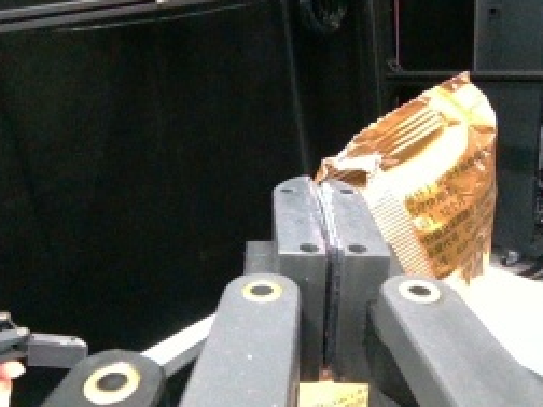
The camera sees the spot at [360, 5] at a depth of 140 centimeters.
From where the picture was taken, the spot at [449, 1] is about 130 centimeters away.
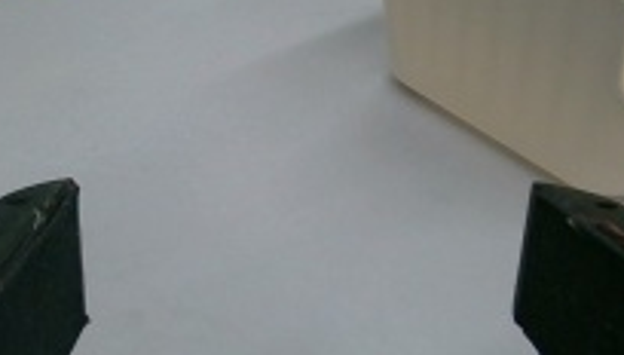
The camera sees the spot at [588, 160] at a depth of 25 centimeters.
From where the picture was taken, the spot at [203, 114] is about 31 centimeters away.
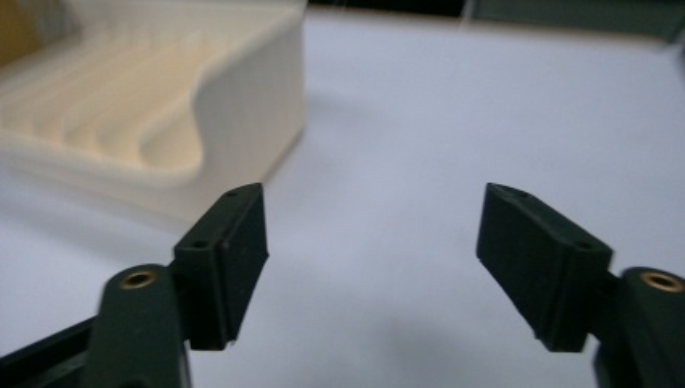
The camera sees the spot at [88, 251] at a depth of 23 centimeters.
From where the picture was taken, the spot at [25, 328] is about 20 centimeters away.
